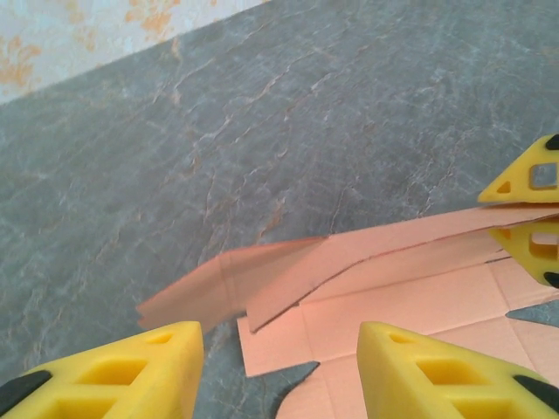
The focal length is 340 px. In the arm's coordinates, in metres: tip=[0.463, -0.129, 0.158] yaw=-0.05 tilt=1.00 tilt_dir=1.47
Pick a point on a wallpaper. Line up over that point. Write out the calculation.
Wallpaper: at (53, 39)
Where the gripper would land: (265, 383)
Error right in the image ≈ -0.201 m
Error up in the image ≈ 0.276 m
Image right, in the arm's axes = (cos(yaw), sin(yaw)) = (cos(-0.05), sin(-0.05)) = (0.999, -0.050)
Image up, in the arm's axes = (-sin(yaw), cos(yaw)) = (0.050, 0.999)
Move = error right × image right + error up × image up = -0.201 × (0.999, -0.050) + 0.276 × (0.050, 0.999) = (-0.187, 0.286) m
Target = tip + move = (0.463, -0.129) + (-0.187, 0.286) = (0.276, 0.157) m
Length of the move = √((-0.187)² + 0.286²) = 0.342 m
Already lined up (within 0.02 m)? 0.342 ≥ 0.02, so no
